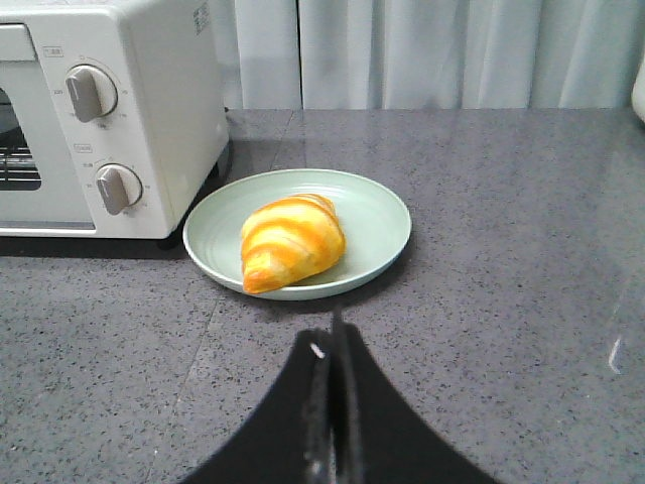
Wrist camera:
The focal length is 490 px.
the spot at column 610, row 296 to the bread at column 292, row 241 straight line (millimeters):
243
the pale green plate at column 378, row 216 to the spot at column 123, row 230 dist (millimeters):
223
